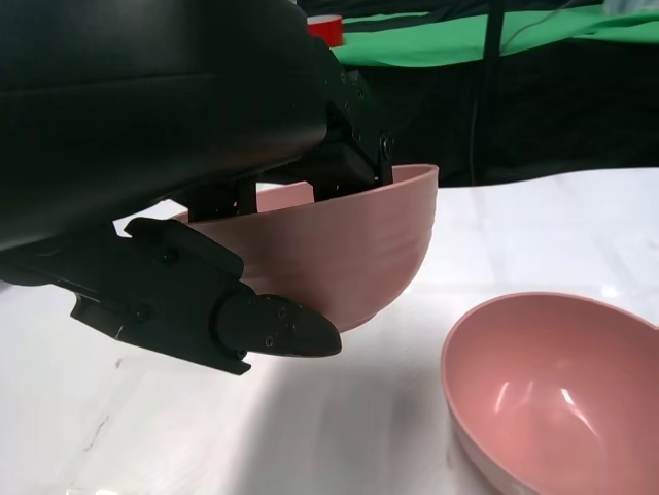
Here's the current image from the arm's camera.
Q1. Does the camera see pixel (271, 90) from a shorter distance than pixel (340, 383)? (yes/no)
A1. yes

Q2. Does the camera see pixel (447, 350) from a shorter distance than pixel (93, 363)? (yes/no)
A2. yes

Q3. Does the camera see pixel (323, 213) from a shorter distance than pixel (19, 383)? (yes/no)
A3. yes

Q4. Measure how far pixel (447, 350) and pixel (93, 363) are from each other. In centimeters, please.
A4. 24.2

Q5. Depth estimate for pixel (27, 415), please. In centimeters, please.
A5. 25.5

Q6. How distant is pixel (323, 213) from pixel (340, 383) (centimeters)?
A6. 18.0

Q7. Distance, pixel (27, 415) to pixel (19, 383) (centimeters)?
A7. 3.2

